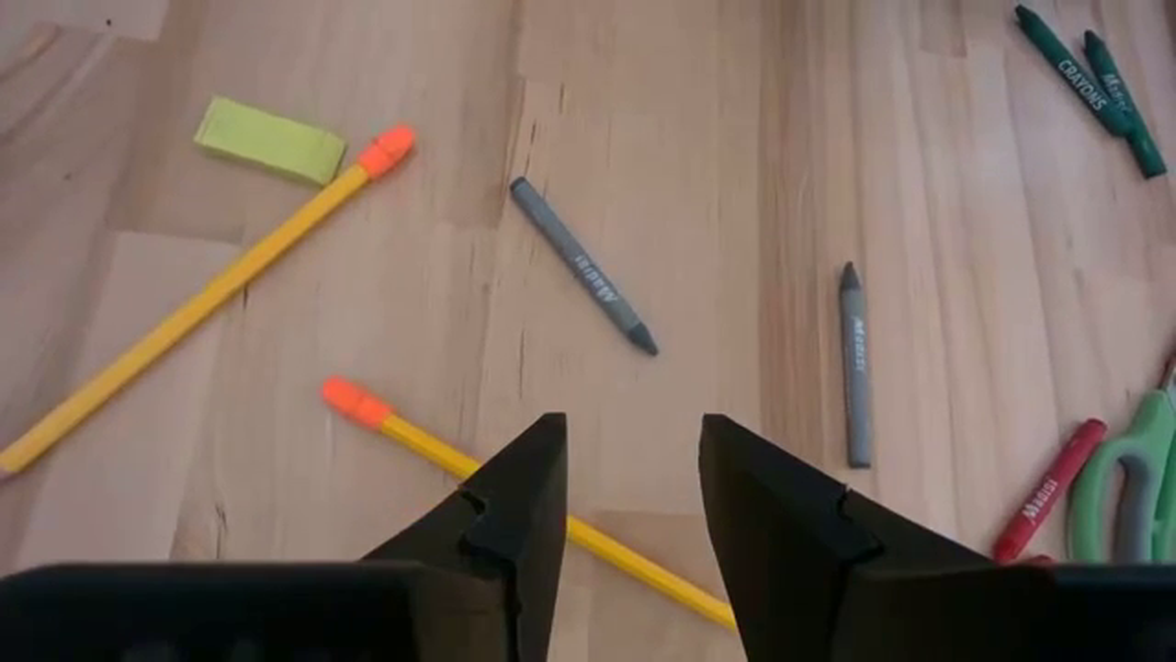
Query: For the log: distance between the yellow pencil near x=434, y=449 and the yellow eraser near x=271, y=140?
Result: 13.1 cm
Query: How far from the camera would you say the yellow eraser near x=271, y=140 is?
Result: 22.2 cm
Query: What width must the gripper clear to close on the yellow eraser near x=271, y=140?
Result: 2.1 cm
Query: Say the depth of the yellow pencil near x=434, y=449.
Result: 20.6 cm
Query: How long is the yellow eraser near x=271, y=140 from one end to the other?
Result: 5.2 cm
